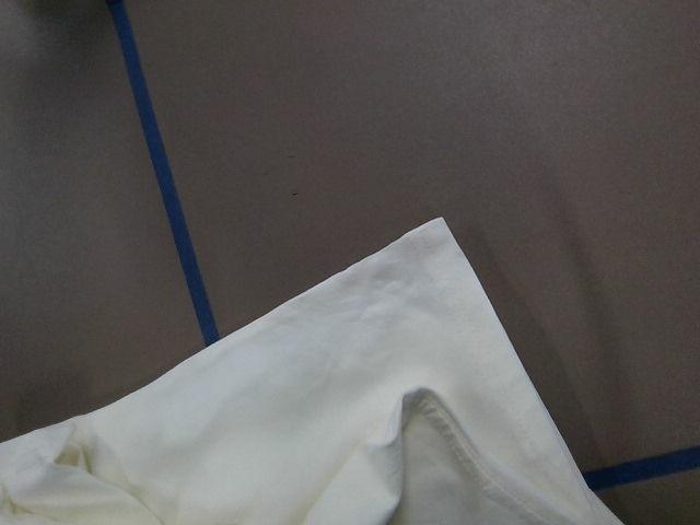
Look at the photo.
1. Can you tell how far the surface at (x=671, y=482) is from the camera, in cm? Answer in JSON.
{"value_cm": 23.6}
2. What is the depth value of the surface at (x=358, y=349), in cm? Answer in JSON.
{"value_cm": 26.5}
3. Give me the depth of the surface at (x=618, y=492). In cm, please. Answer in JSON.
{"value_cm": 24.0}
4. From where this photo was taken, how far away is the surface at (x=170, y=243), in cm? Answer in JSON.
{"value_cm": 30.0}
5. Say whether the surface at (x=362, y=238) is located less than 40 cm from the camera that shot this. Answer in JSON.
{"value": true}
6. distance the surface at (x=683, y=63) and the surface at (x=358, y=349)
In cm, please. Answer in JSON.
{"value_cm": 21.1}
